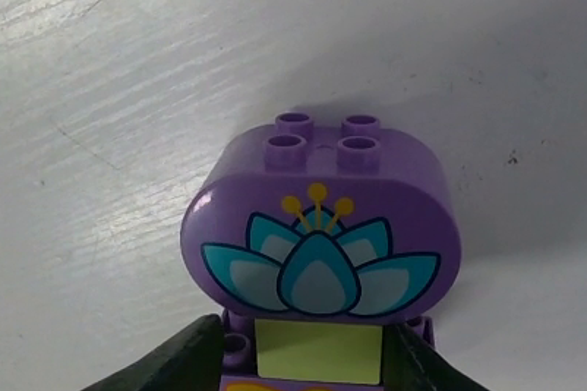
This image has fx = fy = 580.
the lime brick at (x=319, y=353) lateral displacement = right 0.5 centimeters
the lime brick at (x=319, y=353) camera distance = 14.4 centimeters
